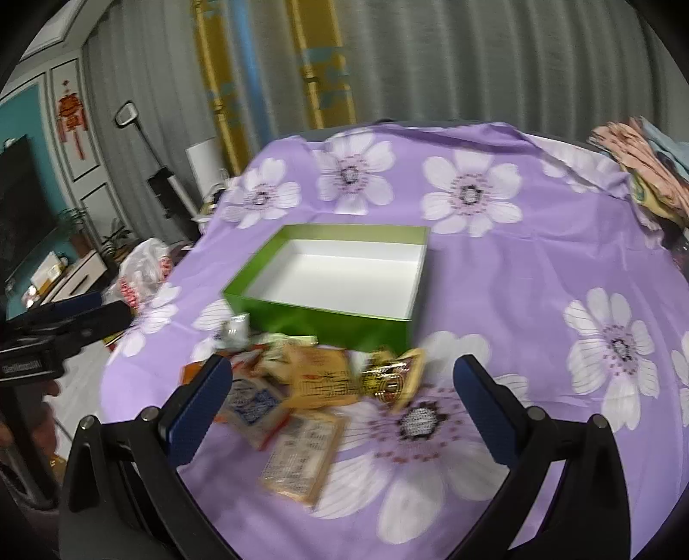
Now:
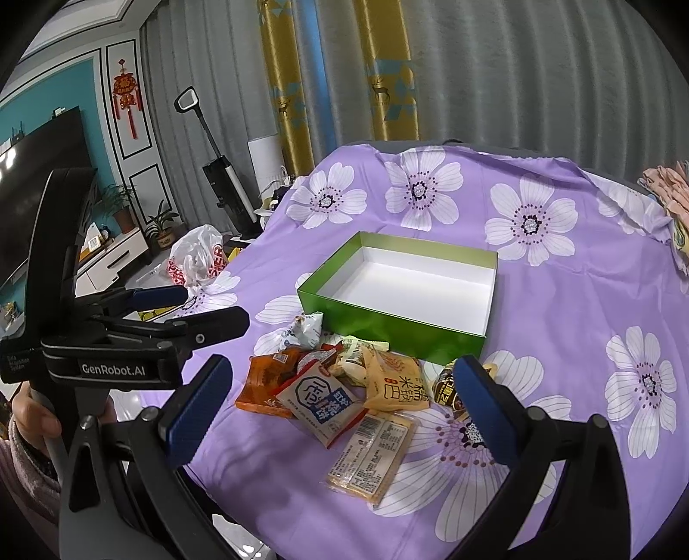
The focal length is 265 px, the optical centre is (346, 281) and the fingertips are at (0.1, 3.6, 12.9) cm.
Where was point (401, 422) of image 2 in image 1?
[328, 419]
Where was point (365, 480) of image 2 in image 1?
[297, 482]
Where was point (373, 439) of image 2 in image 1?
[299, 439]
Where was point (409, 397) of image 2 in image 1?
[332, 392]
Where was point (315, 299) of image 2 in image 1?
[240, 300]
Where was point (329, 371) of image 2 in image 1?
[254, 372]
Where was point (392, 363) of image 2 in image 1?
[314, 357]
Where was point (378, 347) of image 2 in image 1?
[304, 342]
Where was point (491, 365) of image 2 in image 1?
[423, 349]
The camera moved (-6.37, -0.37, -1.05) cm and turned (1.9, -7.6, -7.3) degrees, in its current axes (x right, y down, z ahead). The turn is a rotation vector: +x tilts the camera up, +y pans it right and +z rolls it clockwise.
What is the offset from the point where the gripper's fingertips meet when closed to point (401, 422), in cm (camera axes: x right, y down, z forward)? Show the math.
Same point in image 1: (328, 419)
Lens distortion: too large to triangulate
Depth by eye: about 25.1 cm
Right of the camera: about 6.0 cm
Down from the camera: about 15.1 cm
From the fingertips = (right, down, depth) - fingertips = (6.0, 15.1, 25.1) - (0.1, 3.6, 12.9) = (5.9, 11.5, 12.2) cm
Would closing now pinch that exact spot? no
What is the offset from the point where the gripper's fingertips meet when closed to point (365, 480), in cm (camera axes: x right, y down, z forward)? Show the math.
Same point in image 1: (297, 482)
Lens distortion: too large to triangulate
Depth by eye: about 20.1 cm
Right of the camera: about 1.9 cm
Down from the camera: about 19.1 cm
From the fingertips = (right, down, depth) - fingertips = (1.9, 19.1, 20.1) - (0.1, 3.6, 12.9) = (1.8, 15.5, 7.2) cm
Would closing now pinch that exact spot? no
